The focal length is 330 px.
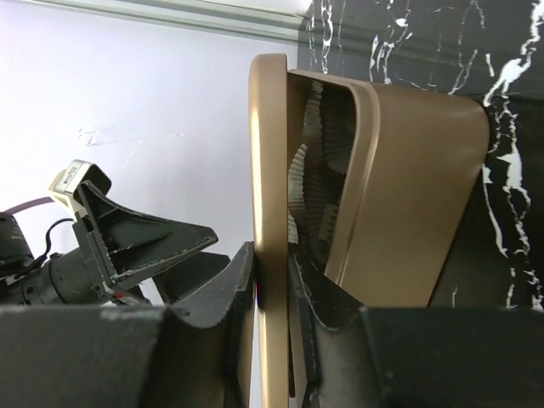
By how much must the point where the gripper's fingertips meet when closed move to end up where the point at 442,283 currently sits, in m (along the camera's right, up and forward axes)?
(0.083, -0.018, 0.012)

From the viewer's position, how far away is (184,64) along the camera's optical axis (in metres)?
0.477

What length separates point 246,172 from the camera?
19.68 inches

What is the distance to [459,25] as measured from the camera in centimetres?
15.9

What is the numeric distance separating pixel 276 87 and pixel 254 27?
17.27 inches

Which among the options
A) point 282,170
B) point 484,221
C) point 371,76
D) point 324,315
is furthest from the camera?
point 371,76

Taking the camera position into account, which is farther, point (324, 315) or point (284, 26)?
point (284, 26)

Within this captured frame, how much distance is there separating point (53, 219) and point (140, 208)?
113 millimetres

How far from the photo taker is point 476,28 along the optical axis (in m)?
0.149

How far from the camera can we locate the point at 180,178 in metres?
0.482

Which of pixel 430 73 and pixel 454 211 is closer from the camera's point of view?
pixel 454 211

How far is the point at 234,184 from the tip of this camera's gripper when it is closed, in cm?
35.7

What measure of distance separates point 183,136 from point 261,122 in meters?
0.400

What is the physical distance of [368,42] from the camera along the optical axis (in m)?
0.252

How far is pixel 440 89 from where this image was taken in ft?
0.559

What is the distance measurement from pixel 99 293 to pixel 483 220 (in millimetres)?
266

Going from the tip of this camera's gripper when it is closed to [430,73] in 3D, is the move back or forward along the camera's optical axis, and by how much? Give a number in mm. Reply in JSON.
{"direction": "forward", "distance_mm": 30}

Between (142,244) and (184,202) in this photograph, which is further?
(184,202)

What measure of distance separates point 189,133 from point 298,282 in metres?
0.425

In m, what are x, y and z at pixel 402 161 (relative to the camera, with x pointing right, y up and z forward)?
(0.051, 0.019, 0.133)

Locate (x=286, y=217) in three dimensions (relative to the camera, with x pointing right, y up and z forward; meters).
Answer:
(0.004, -0.003, 0.120)

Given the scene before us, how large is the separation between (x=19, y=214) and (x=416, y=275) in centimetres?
49.8

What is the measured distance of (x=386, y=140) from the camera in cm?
12.8

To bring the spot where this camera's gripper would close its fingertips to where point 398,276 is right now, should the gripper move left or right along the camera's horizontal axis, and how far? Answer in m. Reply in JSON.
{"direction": "right", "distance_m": 0.060}

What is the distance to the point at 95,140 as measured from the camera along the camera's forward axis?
45.6 centimetres

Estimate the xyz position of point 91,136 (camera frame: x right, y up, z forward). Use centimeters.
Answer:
(-25.4, 9.8, 45.5)

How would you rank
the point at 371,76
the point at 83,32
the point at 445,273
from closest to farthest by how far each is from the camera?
the point at 445,273
the point at 371,76
the point at 83,32
